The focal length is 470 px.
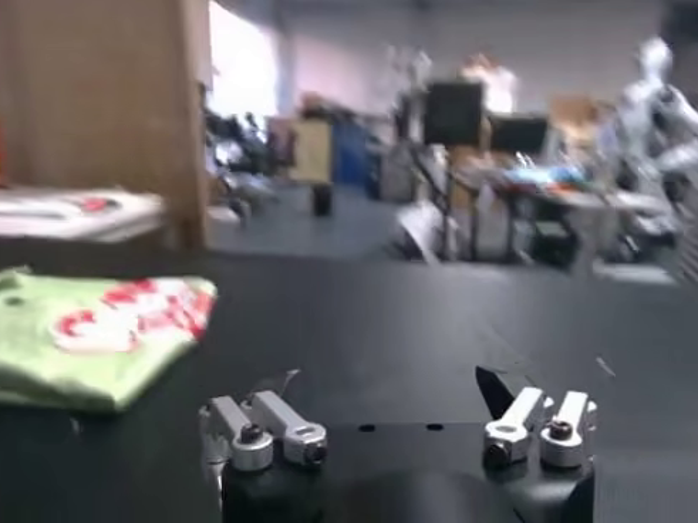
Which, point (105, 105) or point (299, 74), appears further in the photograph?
point (299, 74)

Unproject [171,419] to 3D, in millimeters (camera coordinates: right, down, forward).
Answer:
(-132, 118, 350)

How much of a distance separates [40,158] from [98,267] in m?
0.99

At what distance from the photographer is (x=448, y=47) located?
5575mm

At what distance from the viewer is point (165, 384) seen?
399 mm

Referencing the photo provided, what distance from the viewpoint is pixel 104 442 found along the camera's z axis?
32.2 centimetres

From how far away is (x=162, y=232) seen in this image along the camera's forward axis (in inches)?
47.64

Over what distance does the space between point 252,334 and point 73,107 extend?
1279 mm

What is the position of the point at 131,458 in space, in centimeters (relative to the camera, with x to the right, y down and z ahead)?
(-14.2, 12.9, 30.8)

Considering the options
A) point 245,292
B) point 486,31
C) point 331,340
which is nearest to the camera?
point 331,340

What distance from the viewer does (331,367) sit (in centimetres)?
45.0

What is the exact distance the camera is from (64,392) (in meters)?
0.34

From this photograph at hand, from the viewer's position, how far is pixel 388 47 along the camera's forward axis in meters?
5.63

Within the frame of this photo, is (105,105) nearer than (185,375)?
No

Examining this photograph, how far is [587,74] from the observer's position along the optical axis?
5496 mm

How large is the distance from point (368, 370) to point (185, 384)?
165mm

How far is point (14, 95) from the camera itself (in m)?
1.42

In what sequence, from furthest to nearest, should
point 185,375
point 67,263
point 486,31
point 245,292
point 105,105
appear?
point 486,31, point 105,105, point 67,263, point 245,292, point 185,375

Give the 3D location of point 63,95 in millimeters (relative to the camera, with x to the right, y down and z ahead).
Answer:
(-844, -490, 1415)

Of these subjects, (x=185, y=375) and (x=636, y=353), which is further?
(x=636, y=353)

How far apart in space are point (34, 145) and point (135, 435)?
1465 millimetres

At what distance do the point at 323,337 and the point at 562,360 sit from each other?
0.26 meters

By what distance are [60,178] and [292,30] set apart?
192.57 inches
